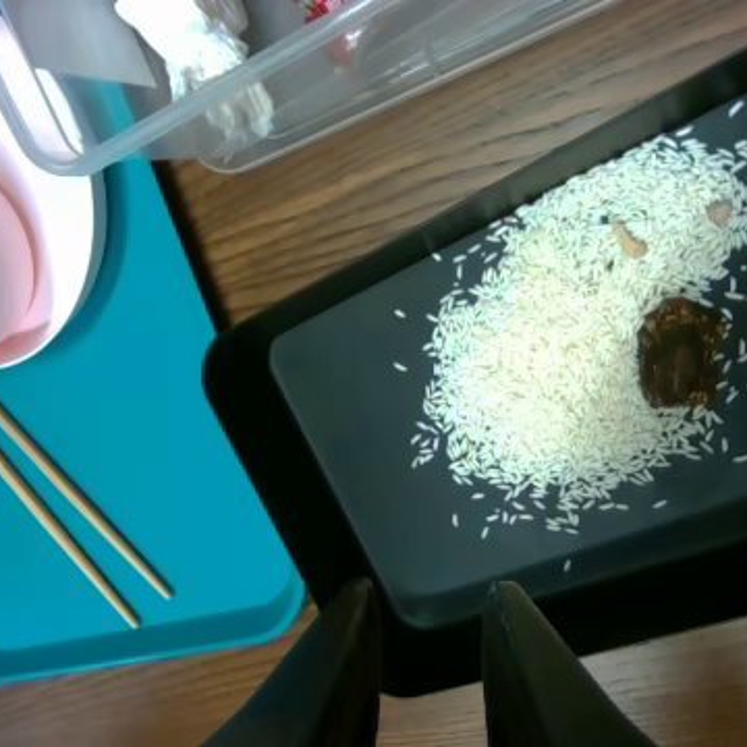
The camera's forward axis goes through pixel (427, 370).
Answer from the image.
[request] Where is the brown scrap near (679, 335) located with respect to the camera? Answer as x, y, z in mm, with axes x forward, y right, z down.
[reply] (263, 98, -14)
